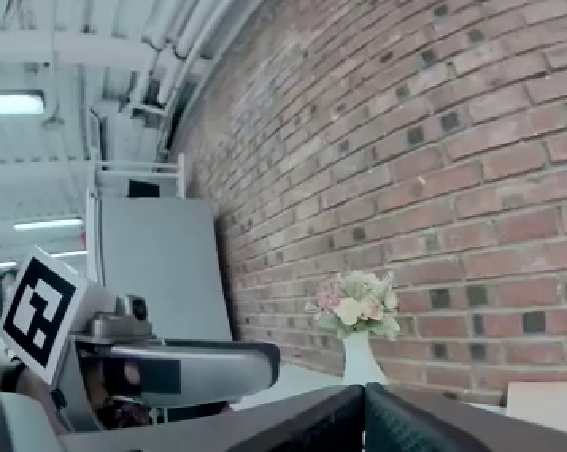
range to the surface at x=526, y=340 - 25.0cm
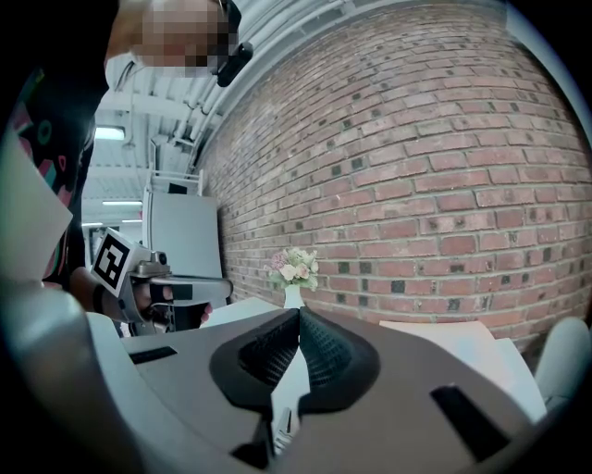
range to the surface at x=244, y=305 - 76.9cm
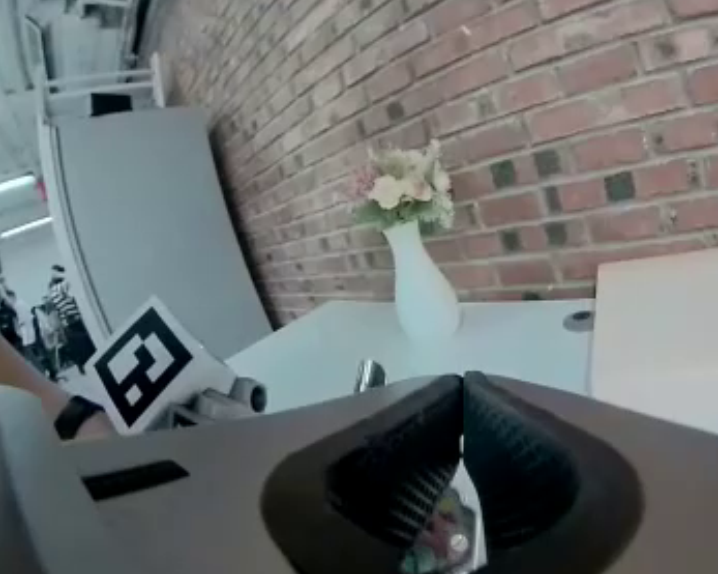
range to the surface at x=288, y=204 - 97.9cm
